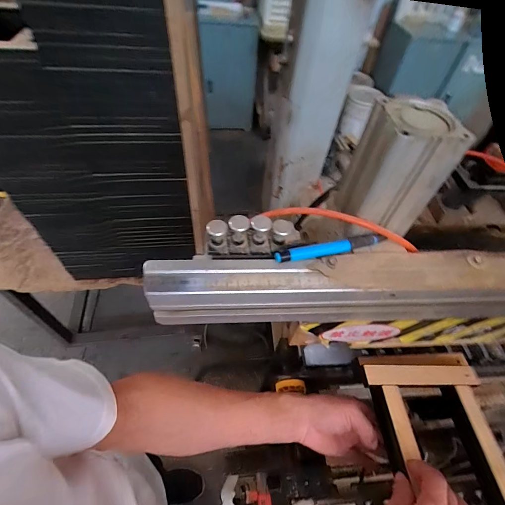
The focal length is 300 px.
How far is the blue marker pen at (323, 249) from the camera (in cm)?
30.2
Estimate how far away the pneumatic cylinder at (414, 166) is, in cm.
28.8
